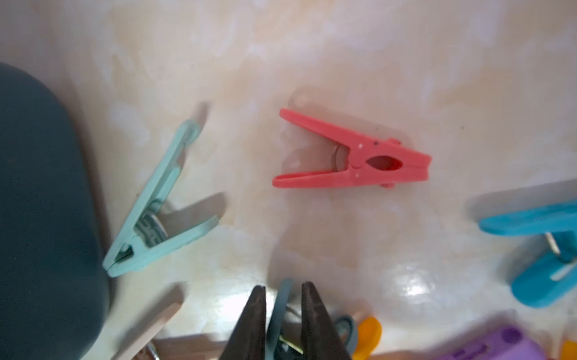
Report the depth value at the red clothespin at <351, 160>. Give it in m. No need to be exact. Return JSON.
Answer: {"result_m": 0.08}
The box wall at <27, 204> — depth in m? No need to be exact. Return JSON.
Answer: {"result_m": 0.08}
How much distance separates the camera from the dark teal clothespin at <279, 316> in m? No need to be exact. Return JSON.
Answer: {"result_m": 0.10}
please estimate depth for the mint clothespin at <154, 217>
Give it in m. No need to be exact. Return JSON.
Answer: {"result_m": 0.10}
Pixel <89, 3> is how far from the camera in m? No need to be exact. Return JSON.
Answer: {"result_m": 0.10}
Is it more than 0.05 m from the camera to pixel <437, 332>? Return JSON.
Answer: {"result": true}
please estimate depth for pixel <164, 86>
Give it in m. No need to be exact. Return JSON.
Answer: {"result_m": 0.10}
